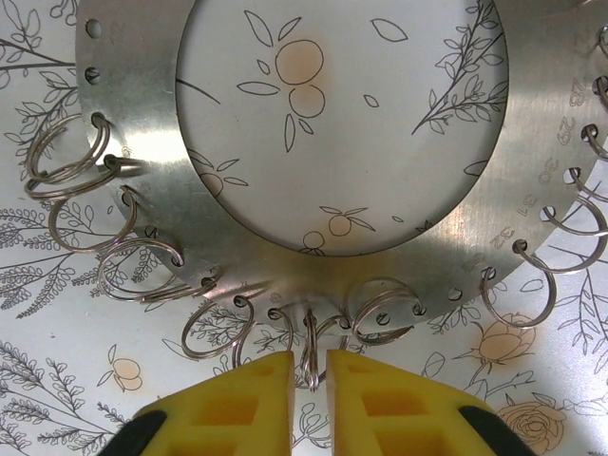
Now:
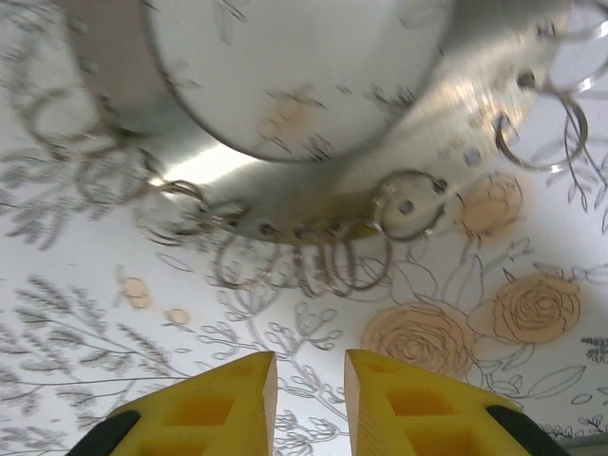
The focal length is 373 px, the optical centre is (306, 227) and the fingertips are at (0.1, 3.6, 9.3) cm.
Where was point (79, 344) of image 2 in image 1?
[42, 419]
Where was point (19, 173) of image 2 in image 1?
[11, 234]
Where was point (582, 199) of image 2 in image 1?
[584, 345]
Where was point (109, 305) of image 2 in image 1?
[92, 383]
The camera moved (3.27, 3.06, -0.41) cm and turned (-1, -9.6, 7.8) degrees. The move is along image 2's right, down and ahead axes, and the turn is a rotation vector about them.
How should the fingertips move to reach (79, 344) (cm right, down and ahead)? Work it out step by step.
Match in image 1: (42, 419)
Lens distortion: small
Without the rotation = (42, 419) rotated by (1, 9.6, -7.8) degrees = (152, 421)
Parallax in y = 421 - 344 = 77 px
Pixels from centre = 421 - 227 = 194 px
Depth = (focal length * move down - pixels from centre * move ahead) / parallax = (373 * 3.06 - 194 * (-0.41)) / 77 = (1141.38 - (-79.54)) / 77 = 1220.92 / 77 = 15.9 cm
Right of the camera: about -9.9 cm
Down from the camera: about 5.0 cm
Offset = (right, down, depth) - fingertips = (-9.9, 5.0, 15.9) - (0.1, 3.6, 9.3) = (-10.0, 1.4, 6.6) cm
Between the fingers? no
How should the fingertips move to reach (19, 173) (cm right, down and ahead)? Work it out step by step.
Match in image 1: (11, 234)
Lens distortion: small
Without the rotation = (11, 234) rotated by (1, 9.6, -7.8) degrees = (104, 259)
Parallax in y = 259 - 173 = 86 px
Pixels from centre = 259 - 227 = 32 px
Depth = (focal length * move down - pixels from centre * move ahead) / parallax = (373 * 3.06 - 32 * (-0.41)) / 86 = (1141.38 - (-13.12)) / 86 = 1154.5 / 86 = 13.4 cm
Right of the camera: about -10.5 cm
Down from the camera: about -2.0 cm
Offset = (right, down, depth) - fingertips = (-10.5, -2.0, 13.4) - (0.1, 3.6, 9.3) = (-10.6, -5.6, 4.1) cm
Between the fingers? no
